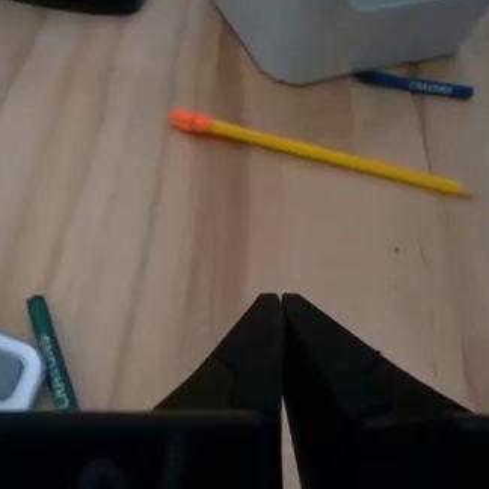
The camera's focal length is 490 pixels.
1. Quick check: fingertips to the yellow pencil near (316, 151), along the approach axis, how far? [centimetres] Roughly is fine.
19 cm.
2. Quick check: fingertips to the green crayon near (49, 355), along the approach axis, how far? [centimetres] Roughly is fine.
7 cm.
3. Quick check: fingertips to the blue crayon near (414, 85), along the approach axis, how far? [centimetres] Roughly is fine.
26 cm.
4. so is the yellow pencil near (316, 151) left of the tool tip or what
no
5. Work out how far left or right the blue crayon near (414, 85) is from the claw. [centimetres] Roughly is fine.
Roughly 11 cm right.
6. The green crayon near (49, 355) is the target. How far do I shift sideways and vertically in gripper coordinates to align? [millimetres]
Shift 90 mm left and 59 mm down.
